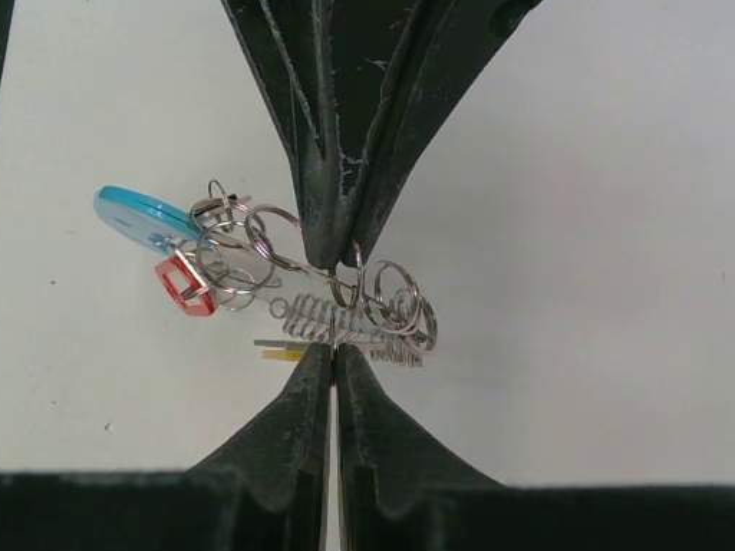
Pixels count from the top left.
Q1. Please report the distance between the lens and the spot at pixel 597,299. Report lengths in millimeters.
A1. about 442 millimeters

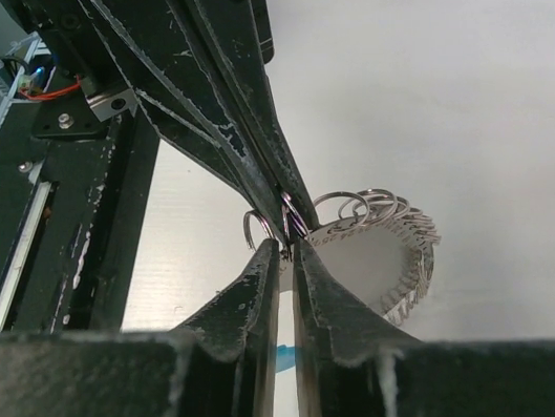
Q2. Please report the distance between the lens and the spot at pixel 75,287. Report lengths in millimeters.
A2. about 342 millimeters

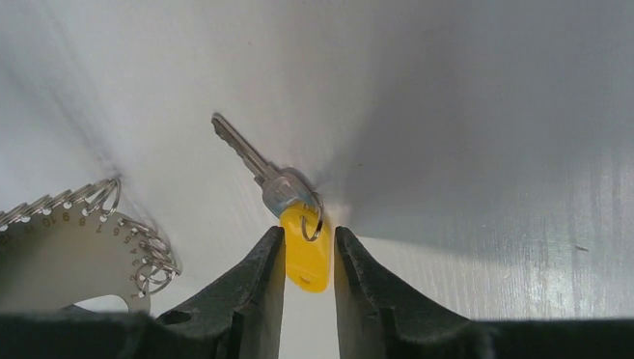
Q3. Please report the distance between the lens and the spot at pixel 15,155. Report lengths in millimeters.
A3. about 288 millimeters

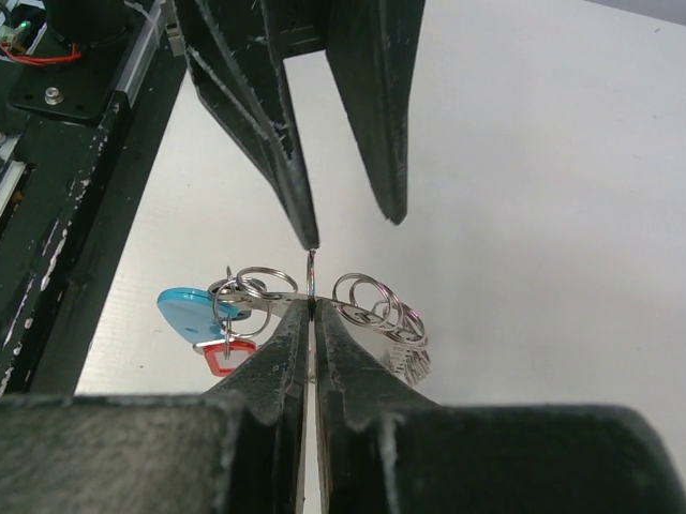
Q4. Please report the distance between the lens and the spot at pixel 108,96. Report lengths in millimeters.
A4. about 367 millimeters

